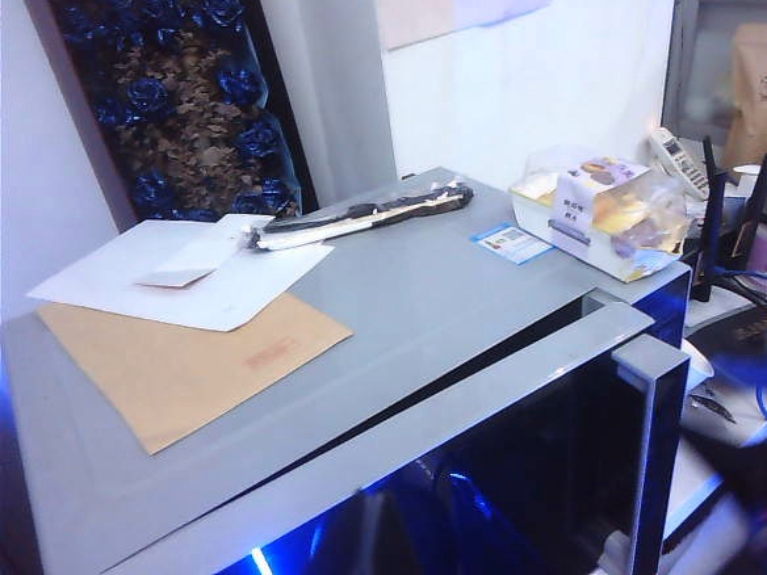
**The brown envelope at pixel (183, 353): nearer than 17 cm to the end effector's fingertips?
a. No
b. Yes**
a

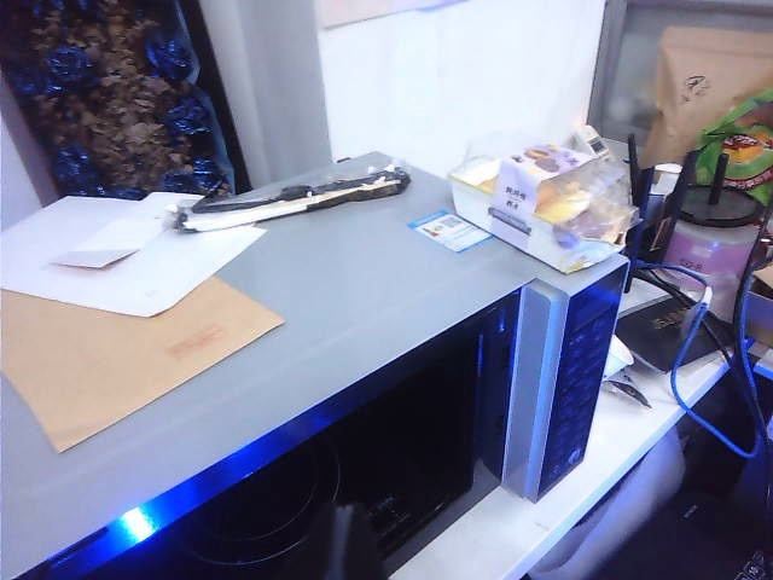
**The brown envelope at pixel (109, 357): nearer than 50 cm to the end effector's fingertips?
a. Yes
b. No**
a

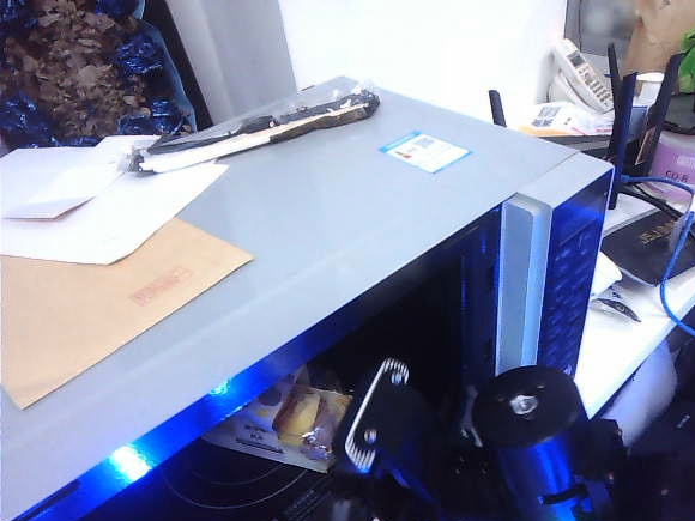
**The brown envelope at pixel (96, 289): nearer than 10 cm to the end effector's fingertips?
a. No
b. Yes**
a

